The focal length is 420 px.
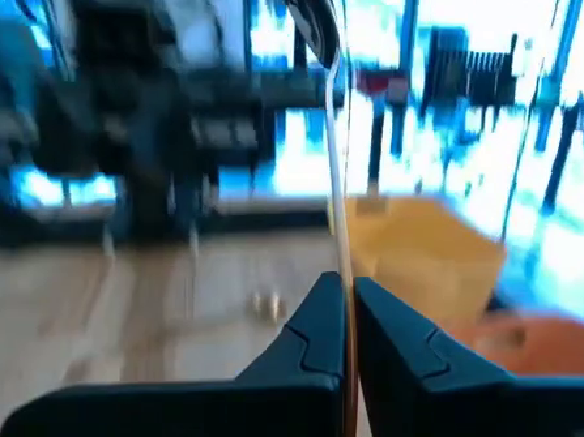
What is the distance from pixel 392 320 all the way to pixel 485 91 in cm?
263.9

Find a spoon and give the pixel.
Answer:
(328, 103)

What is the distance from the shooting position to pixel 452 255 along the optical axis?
1.650 feet

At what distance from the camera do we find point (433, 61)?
2312 millimetres

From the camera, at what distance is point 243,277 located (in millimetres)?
511

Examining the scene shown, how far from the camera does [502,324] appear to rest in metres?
0.310

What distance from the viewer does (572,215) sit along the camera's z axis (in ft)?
8.829

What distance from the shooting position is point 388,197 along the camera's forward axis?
0.560 meters

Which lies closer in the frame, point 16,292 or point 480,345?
point 480,345

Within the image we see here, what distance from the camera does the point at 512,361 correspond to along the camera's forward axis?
31.3 cm

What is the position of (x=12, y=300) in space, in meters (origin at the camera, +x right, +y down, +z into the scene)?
(-0.294, 0.087, 0.459)

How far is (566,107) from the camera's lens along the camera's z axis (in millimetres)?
2422

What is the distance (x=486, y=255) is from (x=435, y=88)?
2.156 metres

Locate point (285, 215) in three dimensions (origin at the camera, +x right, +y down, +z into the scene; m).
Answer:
(-0.009, -0.004, 0.647)

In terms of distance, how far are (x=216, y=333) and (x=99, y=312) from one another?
128 mm

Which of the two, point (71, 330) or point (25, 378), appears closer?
point (25, 378)

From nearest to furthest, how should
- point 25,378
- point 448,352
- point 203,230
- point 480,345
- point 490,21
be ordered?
point 448,352 → point 480,345 → point 25,378 → point 203,230 → point 490,21

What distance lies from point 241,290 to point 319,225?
191 millimetres
